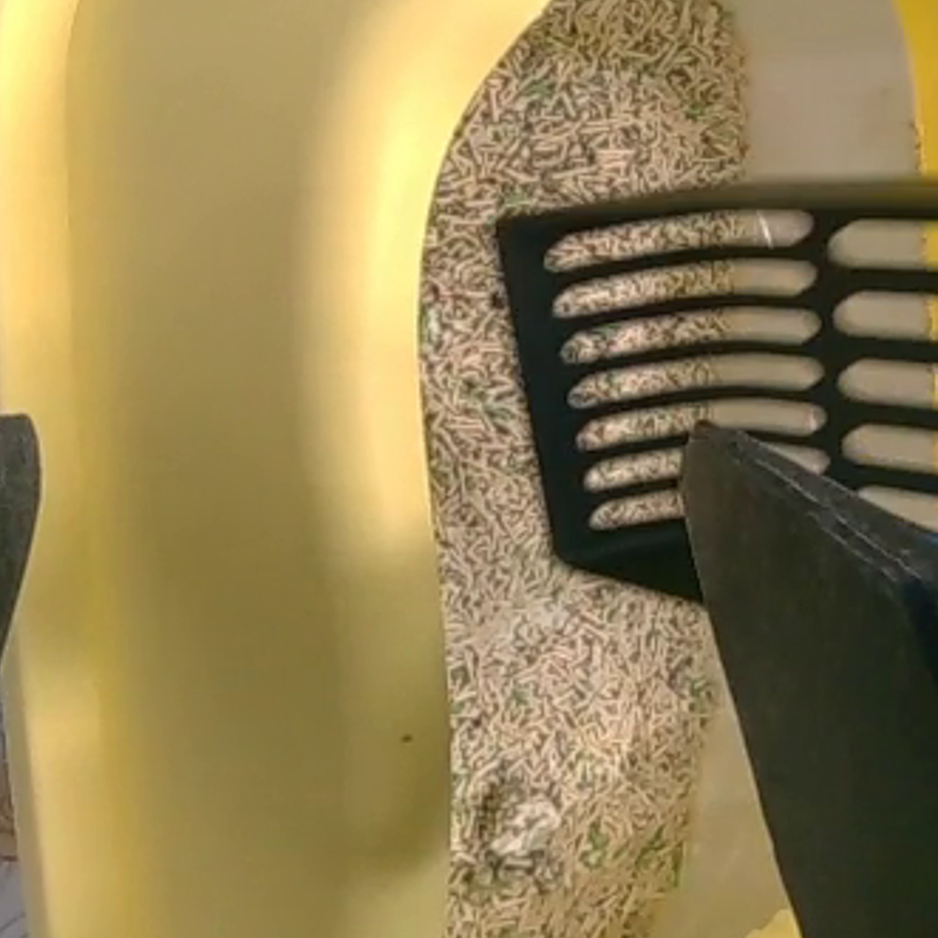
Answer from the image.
Operator: How far must I translate sideways so my jaws align with the black slotted scoop, in centimetres? Leave out the unit. Use signs: + is right.
Robot: 9
Operator: Report the depth value at the black slotted scoop. [centimetres] Leave out the unit.
Robot: 23
